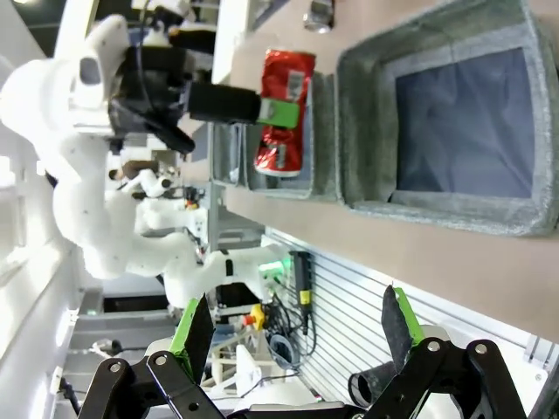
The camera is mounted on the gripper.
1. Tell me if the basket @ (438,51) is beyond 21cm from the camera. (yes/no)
yes
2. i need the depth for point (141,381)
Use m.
0.093m
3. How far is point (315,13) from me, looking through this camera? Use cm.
52.3cm
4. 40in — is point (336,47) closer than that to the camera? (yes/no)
yes
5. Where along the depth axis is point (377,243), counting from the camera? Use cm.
47.3cm
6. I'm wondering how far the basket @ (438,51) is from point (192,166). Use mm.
2303mm
